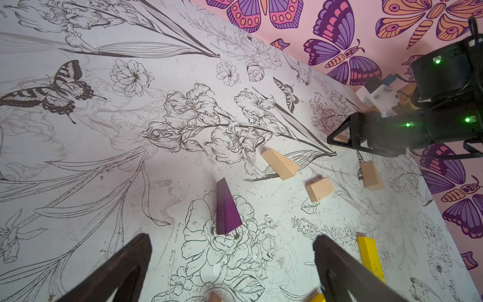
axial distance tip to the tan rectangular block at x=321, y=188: 18.9 cm
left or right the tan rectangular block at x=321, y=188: right
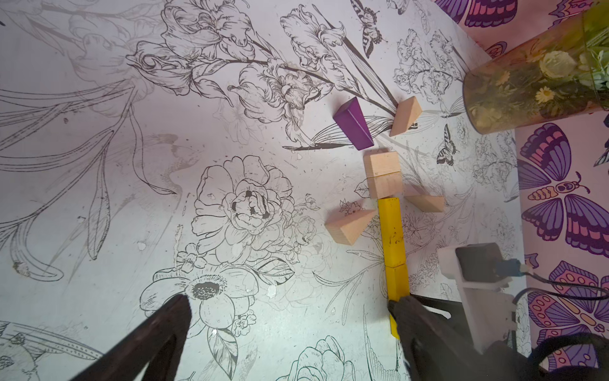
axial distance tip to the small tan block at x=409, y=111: 28.3 cm
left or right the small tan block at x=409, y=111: right
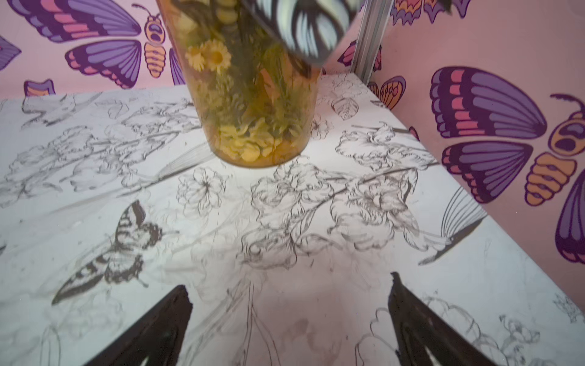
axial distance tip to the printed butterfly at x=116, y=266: 6.0 cm
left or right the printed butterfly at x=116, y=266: left
